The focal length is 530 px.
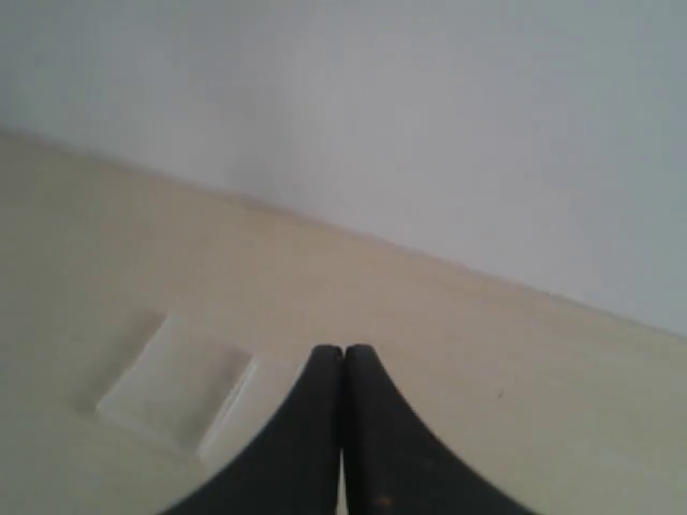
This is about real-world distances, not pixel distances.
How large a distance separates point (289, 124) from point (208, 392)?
0.870 feet

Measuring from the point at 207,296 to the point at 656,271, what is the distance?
1.448ft

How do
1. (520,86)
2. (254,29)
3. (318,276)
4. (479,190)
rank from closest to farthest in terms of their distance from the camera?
(520,86)
(254,29)
(479,190)
(318,276)

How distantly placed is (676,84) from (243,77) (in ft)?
1.179

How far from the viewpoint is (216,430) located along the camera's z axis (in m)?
0.441

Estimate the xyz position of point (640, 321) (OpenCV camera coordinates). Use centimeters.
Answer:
(32.3, 9.1, 57.8)

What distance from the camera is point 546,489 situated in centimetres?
44.3

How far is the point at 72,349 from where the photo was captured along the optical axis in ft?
1.570

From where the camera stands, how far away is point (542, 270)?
569 millimetres

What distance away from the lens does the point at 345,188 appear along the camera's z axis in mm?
574

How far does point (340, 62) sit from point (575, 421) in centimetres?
38.6

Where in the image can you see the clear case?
[177, 380]

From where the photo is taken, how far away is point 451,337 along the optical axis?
20.94 inches

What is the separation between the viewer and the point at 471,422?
0.474 meters

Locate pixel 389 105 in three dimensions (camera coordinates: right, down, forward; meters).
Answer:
(0.042, -0.119, 0.477)

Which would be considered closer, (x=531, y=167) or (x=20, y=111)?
(x=531, y=167)

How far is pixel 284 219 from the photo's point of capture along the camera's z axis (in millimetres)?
621

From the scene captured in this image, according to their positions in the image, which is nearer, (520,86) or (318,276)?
(520,86)
